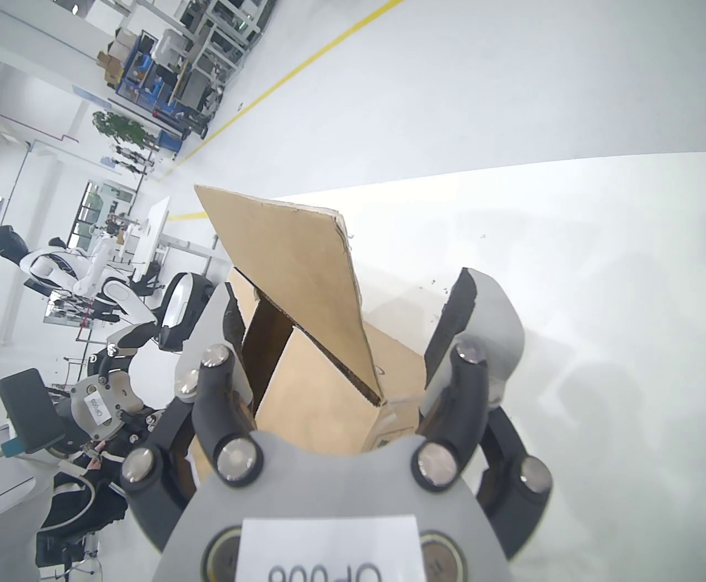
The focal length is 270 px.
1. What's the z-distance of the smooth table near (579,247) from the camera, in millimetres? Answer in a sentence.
The depth of the smooth table near (579,247) is 226 mm.
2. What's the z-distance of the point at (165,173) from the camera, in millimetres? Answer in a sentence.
The depth of the point at (165,173) is 4966 mm.
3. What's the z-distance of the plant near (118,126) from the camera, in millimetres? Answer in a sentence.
The depth of the plant near (118,126) is 4118 mm.
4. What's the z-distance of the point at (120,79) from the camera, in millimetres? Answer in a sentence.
The depth of the point at (120,79) is 3590 mm.
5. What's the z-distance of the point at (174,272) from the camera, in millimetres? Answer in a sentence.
The depth of the point at (174,272) is 3298 mm.
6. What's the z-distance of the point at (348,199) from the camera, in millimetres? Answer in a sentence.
The depth of the point at (348,199) is 479 mm.
